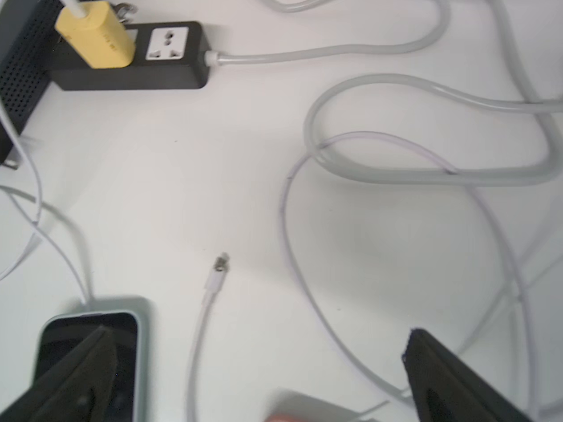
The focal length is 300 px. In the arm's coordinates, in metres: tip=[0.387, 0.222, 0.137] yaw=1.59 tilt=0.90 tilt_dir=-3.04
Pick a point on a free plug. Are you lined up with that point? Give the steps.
Free plug: pixel (221, 264)
Where the gripper would land if lowered vertically: (279, 333)
Offset right in the image ≈ -0.041 m
Offset up in the image ≈ 0.043 m
Image right, in the arm's axes = (cos(yaw), sin(yaw)) = (cos(1.59), sin(1.59)) = (-0.019, 1.000)
Image up, in the arm's axes = (-sin(yaw), cos(yaw)) = (-1.000, -0.019)
Move = offset right × image right + offset up × image up = -0.041 × (-0.019, 1.000) + 0.043 × (-1.000, -0.019) = (-0.042, -0.042) m
New position = tip + move = (0.387, 0.222) + (-0.042, -0.042) = (0.345, 0.180) m
Distance to move = √((-0.042)² + (-0.042)²) = 0.059 m
Lined up (within 0.02 m)? 0.059 ≥ 0.02, so no
